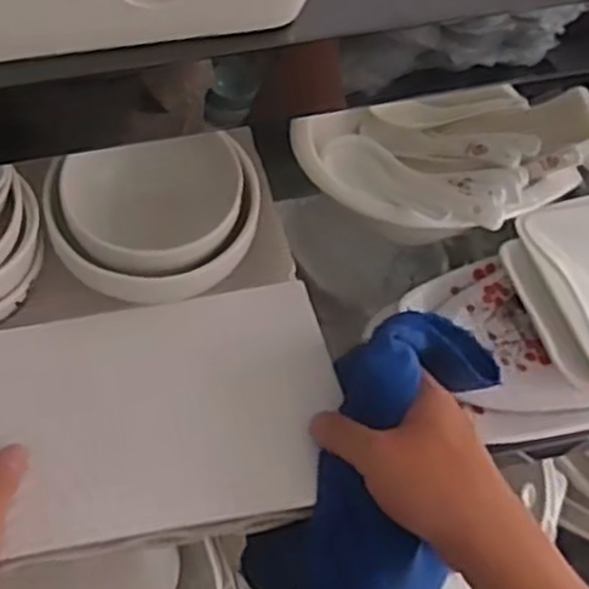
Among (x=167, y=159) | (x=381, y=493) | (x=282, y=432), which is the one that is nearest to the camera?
(x=381, y=493)

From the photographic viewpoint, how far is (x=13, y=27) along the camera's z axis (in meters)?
0.277

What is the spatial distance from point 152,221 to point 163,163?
0.046 meters

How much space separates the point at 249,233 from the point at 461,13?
1.400 meters

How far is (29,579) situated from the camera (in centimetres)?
72.6

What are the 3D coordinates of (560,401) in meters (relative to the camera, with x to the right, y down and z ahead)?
(0.176, 0.070, 0.600)

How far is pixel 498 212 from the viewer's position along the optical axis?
57.4 cm

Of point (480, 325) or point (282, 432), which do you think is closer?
point (282, 432)

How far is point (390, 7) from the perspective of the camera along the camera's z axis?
1.734 meters

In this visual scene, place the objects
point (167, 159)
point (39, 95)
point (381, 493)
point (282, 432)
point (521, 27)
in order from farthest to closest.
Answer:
point (521, 27), point (39, 95), point (167, 159), point (282, 432), point (381, 493)

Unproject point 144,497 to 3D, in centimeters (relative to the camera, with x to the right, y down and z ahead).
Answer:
(-9.2, 12.1, 48.7)

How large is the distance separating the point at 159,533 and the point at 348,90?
1.540 m

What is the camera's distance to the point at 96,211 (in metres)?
0.573

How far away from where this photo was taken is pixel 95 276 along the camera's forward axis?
0.545 m

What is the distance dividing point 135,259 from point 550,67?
1729mm

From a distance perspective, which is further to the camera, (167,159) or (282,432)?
(167,159)

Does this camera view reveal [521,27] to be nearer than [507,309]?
No

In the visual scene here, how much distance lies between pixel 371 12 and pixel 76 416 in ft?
4.730

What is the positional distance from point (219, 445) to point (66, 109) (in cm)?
43.0

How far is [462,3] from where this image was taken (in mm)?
1763

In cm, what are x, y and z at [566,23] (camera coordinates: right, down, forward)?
(59.5, -61.1, 187.1)

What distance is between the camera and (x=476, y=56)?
186.0 centimetres

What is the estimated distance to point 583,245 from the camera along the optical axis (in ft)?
2.346
